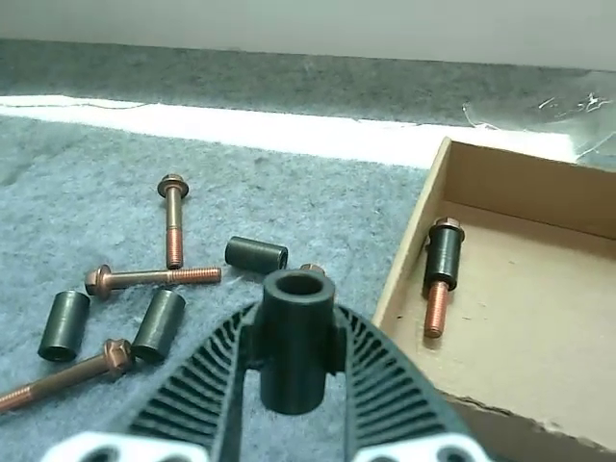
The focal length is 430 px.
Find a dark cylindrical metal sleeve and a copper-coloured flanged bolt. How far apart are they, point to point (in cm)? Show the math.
Dark cylindrical metal sleeve: pixel (64, 327), depth: about 22.9 cm
Copper-coloured flanged bolt: pixel (114, 361), depth: about 21.6 cm
Difference in the image plane: about 3.5 cm
Depth difference = 22.9 - 21.6 = 1.3 cm
Total distance = sqrt(difference in the image plane^2 + depth difference^2) = sqrt(3.5^2 + 1.3^2) = 3.7 cm
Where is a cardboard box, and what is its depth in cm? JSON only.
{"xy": [523, 360], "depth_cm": 21.9}
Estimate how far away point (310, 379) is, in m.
0.118
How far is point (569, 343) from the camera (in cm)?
22.4
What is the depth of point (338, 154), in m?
0.340
